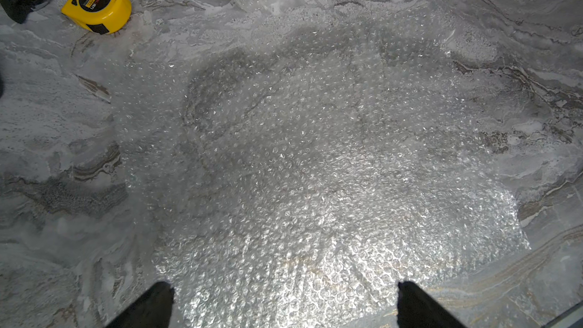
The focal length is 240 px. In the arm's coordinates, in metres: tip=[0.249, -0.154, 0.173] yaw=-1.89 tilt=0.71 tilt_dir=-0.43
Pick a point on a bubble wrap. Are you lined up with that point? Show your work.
Bubble wrap: at (305, 153)
Where the gripper would land, going straight down: (273, 254)
Offset right in the image ≈ 0.036 m
Offset up in the image ≈ 0.101 m
Image right, in the arm's axes = (cos(yaw), sin(yaw)) = (cos(-1.89), sin(-1.89)) = (-0.314, -0.949)
Image up, in the arm's axes = (-sin(yaw), cos(yaw)) = (0.949, -0.314)
Move = offset right × image right + offset up × image up = 0.036 × (-0.314, -0.949) + 0.101 × (0.949, -0.314) = (0.085, -0.066) m
Target = tip + move = (0.249, -0.154) + (0.085, -0.066) = (0.334, -0.220) m
Distance to move = √(0.085² + (-0.066)²) = 0.108 m
Lined up (within 0.02 m)? 0.108 ≥ 0.02, so no
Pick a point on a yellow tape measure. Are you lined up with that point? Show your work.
Yellow tape measure: at (97, 7)
Where the gripper would land, going straight down: (273, 254)
Offset right in the image ≈ -0.193 m
Offset up in the image ≈ 0.244 m
Image right, in the arm's axes = (cos(yaw), sin(yaw)) = (cos(-1.89), sin(-1.89)) = (-0.314, -0.949)
Image up, in the arm's axes = (-sin(yaw), cos(yaw)) = (0.949, -0.314)
Move = offset right × image right + offset up × image up = -0.193 × (-0.314, -0.949) + 0.244 × (0.949, -0.314) = (0.292, 0.107) m
Target = tip + move = (0.249, -0.154) + (0.292, 0.107) = (0.541, -0.047) m
Distance to move = √(0.292² + 0.107²) = 0.311 m
Lined up (within 0.02 m)? 0.311 ≥ 0.02, so no
